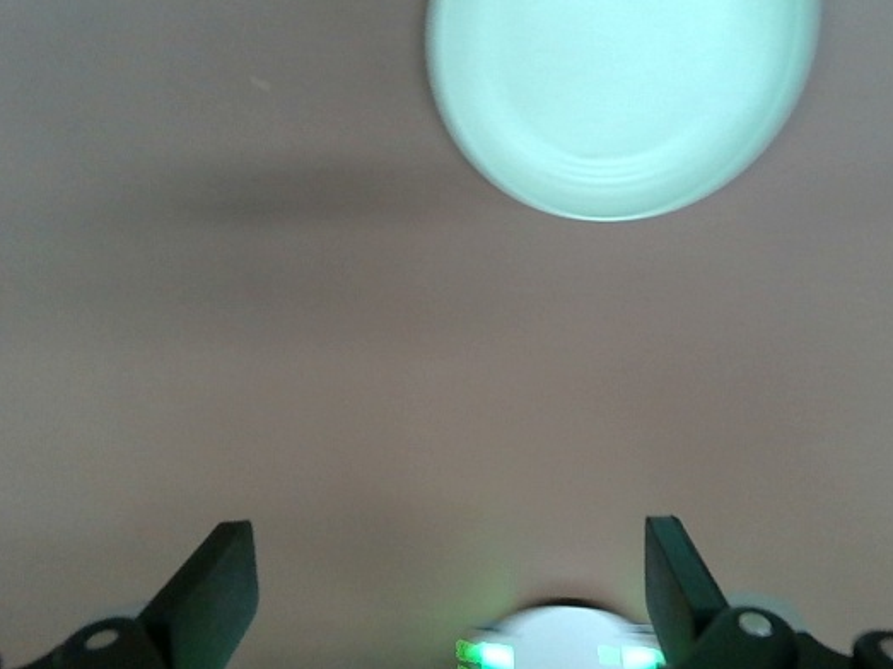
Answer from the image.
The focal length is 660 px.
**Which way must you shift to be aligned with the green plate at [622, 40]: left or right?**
Right

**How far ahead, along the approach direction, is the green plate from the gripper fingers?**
271 millimetres

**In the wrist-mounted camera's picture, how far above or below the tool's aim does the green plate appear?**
186 millimetres up

